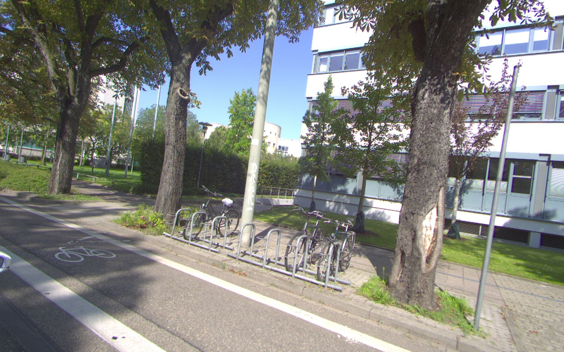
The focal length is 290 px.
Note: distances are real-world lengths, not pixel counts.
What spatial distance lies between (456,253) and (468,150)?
5.27 metres

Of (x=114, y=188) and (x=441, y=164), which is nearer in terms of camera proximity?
(x=441, y=164)

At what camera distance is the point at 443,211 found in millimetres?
4191

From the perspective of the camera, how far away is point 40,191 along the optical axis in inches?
415

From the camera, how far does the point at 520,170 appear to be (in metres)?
17.3

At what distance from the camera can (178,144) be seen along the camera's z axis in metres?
7.42

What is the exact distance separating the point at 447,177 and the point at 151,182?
15.6 meters

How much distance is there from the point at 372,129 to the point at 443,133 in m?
6.13

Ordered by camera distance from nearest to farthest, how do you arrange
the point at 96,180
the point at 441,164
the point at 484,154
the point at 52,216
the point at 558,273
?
the point at 441,164 → the point at 52,216 → the point at 558,273 → the point at 484,154 → the point at 96,180

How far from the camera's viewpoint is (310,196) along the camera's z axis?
18825mm

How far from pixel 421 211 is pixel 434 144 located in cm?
95

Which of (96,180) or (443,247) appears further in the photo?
(96,180)

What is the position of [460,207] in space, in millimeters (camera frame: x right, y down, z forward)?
(8896, 1149, 14590)

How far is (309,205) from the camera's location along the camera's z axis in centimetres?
1883

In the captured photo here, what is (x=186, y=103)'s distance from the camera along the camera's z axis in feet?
24.3

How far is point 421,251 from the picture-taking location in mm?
4128

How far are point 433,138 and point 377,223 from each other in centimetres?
1041

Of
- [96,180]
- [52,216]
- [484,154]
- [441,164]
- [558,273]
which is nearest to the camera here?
[441,164]

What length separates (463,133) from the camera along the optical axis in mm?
11776

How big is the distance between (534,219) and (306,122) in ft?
37.3

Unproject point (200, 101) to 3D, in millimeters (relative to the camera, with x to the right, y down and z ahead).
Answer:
(-2164, -2068, 7567)

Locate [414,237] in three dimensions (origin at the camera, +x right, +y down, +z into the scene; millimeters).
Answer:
(1909, 749, 4223)
